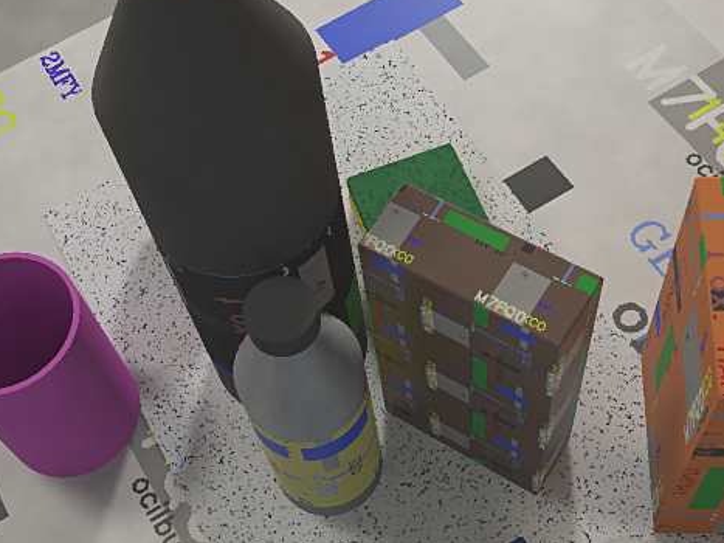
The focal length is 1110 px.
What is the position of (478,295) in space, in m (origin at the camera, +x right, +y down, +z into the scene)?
(0.046, 0.009, 0.436)

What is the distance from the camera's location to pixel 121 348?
2.088ft

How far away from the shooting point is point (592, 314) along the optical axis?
0.454 m

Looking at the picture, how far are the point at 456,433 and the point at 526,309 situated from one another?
0.151m

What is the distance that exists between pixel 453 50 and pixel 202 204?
0.345 metres

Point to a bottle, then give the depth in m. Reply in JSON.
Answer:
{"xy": [219, 126], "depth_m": 0.398}

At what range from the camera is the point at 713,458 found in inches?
18.29

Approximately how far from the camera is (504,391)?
0.486 m

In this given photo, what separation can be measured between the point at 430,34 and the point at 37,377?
0.362 metres

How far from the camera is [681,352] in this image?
0.488m

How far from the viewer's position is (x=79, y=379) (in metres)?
0.533

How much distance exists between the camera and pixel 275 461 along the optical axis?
1.719 feet

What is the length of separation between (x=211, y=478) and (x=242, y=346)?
142 mm

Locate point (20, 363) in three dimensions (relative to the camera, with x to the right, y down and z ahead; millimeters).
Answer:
(-191, 52, 616)

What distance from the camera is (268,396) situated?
46.3 cm
